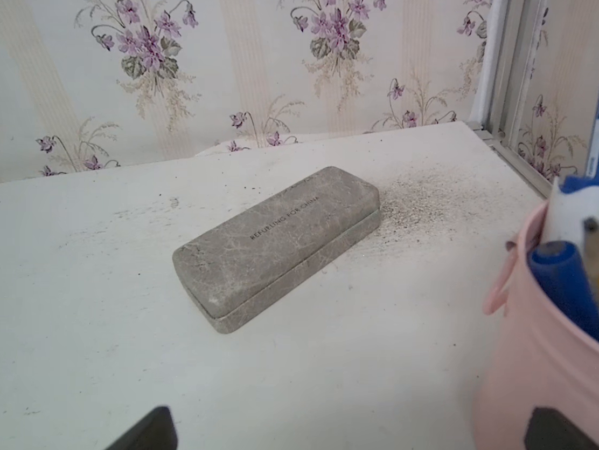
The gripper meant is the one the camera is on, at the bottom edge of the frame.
How far are the fingers' ends from the grey block in mm? Just the number.

181

